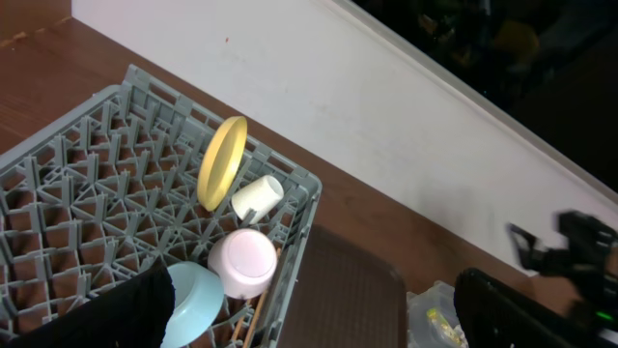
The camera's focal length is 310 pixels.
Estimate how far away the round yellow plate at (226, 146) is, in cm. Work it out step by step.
True span ~ 16.8 cm
Edges: (203, 205), (240, 116)
Apparent span = sqrt((240 - 203)**2 + (205 - 116)**2) = 96 px
Depth = focal length * true span / apparent span = 310 * 16.8 / 96 = 54.2 cm
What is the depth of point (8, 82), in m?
0.59
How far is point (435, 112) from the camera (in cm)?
75.7
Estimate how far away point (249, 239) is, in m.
0.54
